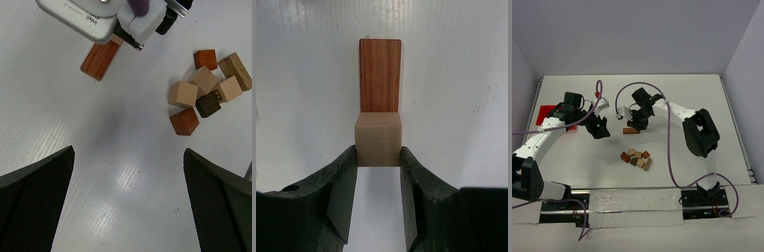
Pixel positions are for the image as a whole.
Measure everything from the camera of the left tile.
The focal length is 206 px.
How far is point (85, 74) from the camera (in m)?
0.28
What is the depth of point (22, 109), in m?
0.26
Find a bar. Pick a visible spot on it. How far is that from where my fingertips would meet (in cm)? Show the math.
Where the fingertips would meet: pixel (127, 151), depth ~ 14.9 cm
Bar: pixel (101, 60), depth ~ 27.1 cm
Ahead = object depth - fingertip depth = 27.1 - 14.9 = 12.2 cm
Right of the fingertips ~ -4.0 cm
Down from the fingertips ~ -10.7 cm
Total distance = sqrt(ahead**2 + right**2 + down**2) = sqrt(12.2**2 + (-4.0)**2 + (-10.7)**2) = 16.7 cm
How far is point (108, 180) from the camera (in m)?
0.28
